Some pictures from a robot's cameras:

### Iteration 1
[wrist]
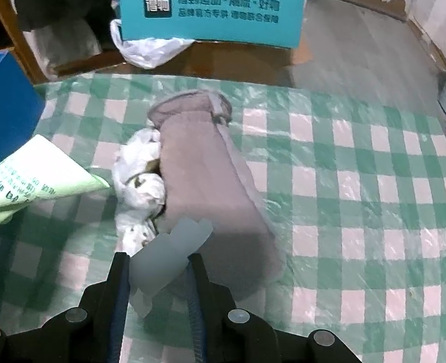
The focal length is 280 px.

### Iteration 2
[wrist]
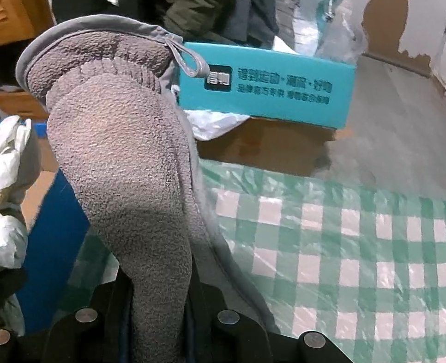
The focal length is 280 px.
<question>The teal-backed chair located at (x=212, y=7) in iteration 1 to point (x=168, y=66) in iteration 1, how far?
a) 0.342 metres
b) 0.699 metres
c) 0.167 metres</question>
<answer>c</answer>
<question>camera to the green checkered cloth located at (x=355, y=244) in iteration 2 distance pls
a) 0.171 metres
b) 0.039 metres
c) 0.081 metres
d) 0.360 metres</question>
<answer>d</answer>
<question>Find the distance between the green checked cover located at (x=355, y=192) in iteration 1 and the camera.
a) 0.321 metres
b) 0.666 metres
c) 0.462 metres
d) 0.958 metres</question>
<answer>a</answer>
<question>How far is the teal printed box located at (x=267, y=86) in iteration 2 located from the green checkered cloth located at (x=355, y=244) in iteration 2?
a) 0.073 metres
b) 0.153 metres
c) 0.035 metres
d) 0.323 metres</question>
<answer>d</answer>
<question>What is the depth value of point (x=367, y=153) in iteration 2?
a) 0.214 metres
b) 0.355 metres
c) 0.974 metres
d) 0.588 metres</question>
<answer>c</answer>
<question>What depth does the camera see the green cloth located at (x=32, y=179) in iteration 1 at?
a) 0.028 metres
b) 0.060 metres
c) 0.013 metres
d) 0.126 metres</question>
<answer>d</answer>
